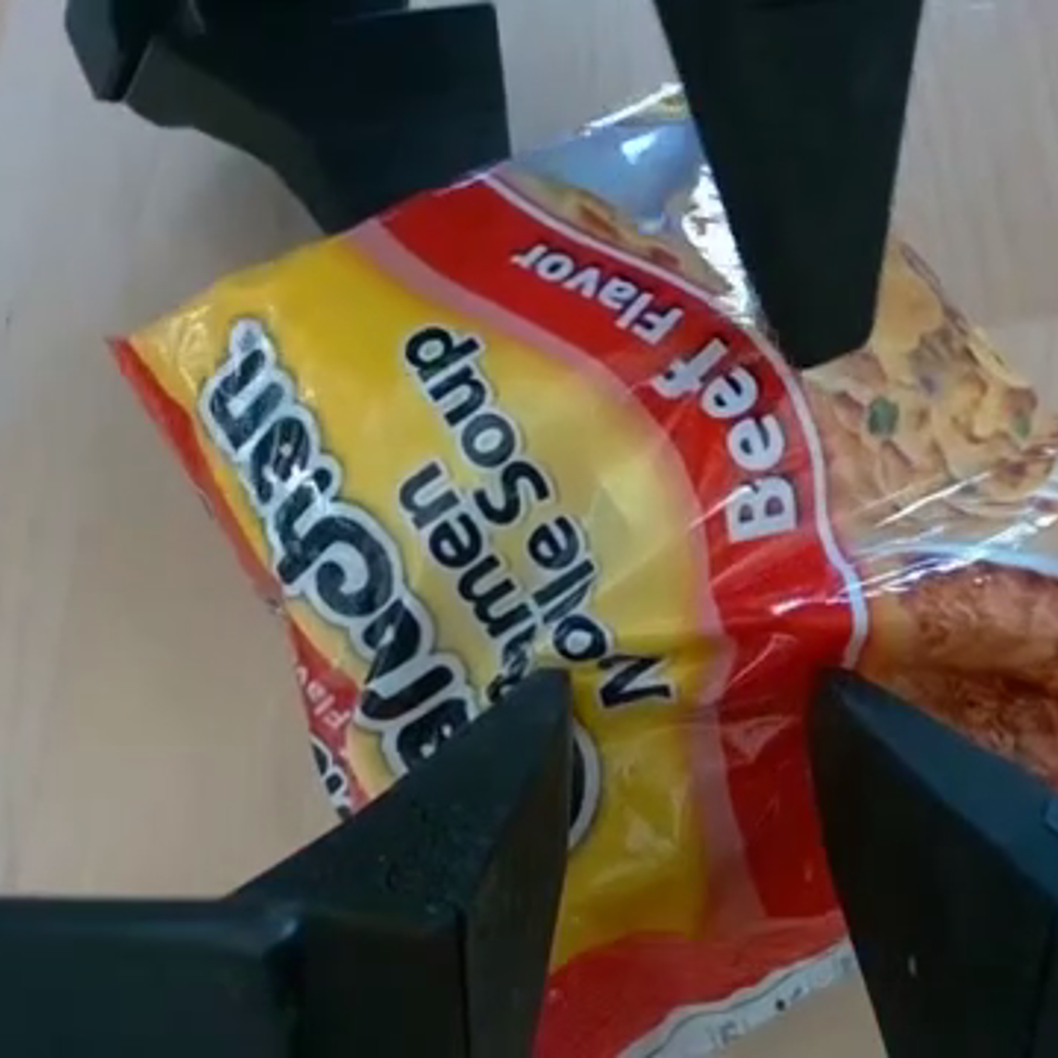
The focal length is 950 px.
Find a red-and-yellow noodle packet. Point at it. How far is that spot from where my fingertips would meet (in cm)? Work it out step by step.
Where the fingertips would meet: pixel (687, 704), depth ≈ 11.0 cm
Red-and-yellow noodle packet: pixel (521, 465), depth ≈ 11.1 cm
Forward = object depth − fingertip depth = 11.1 − 11.0 = 0.1 cm
Right of the fingertips ≈ -1.9 cm
Down from the fingertips ≈ -2.7 cm
Total distance = √(forward² + right² + down²) = √(0.1² + (-1.9)² + (-2.7)²) = 3.3 cm
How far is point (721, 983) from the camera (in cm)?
11.1
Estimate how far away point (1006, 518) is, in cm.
11.0
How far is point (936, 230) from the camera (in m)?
0.168
